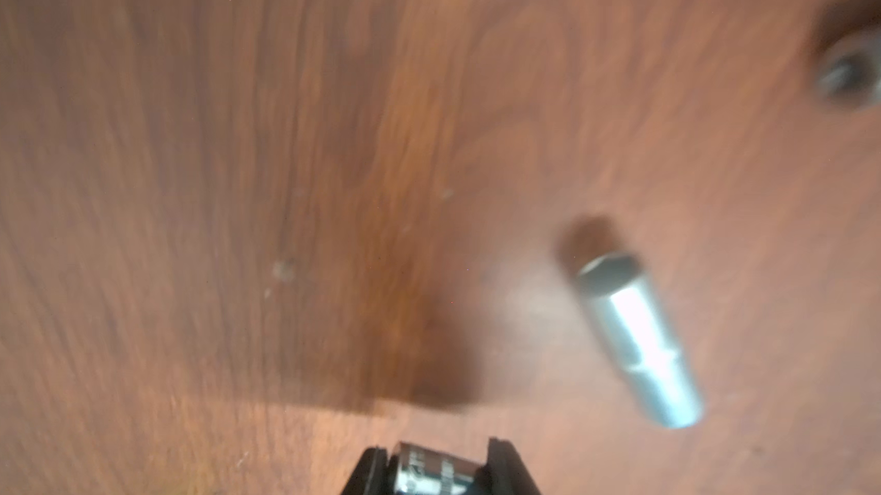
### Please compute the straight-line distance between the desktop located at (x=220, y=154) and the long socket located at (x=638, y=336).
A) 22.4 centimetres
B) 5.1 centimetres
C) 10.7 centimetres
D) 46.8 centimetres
C)

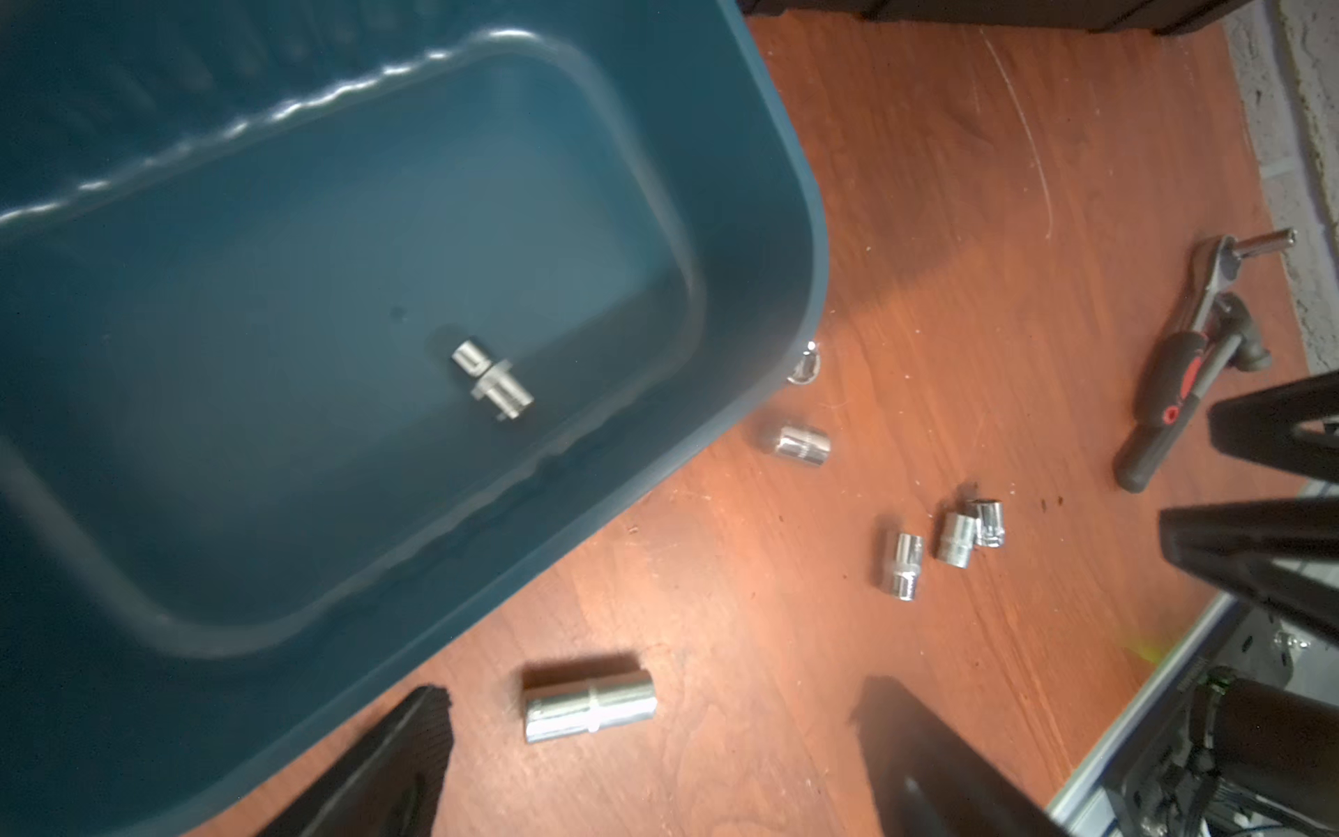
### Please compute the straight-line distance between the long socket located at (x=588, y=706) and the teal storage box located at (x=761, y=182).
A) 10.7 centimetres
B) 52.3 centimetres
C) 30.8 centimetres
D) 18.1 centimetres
D)

